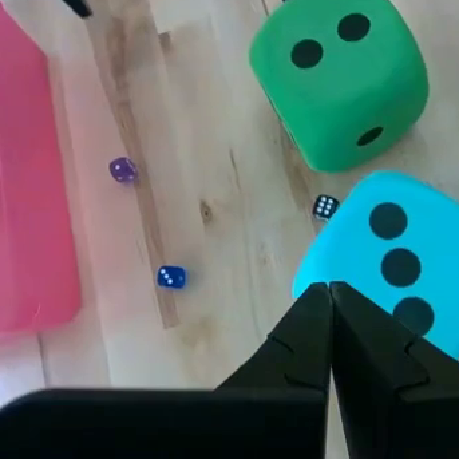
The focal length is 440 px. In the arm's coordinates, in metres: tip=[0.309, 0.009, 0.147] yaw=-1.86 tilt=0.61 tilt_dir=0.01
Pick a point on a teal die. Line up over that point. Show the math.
Teal die: at (406, 264)
Spot straight below the gripper: (362, 313)
Offset right in the picture: about 0.023 m
Offset up in the picture: about 0.019 m
Picture right, in the arm's axes = (cos(yaw), sin(yaw)) = (cos(-1.86), sin(-1.86)) = (-0.285, -0.958)
Picture up, in the arm's axes = (-sin(yaw), cos(yaw)) = (0.958, -0.285)
Move = offset right * picture right + offset up * picture up = 0.023 * (-0.285, -0.958) + 0.019 * (0.958, -0.285) = (0.012, -0.027) m
Goal = tip + move = (0.309, 0.009) + (0.012, -0.027) = (0.321, -0.018) m
Length of the move = sqrt(0.012^2 + (-0.027)^2) = 0.030 m
Lined up to begin with (within 0.02 m)? 0.030 >= 0.02, so no
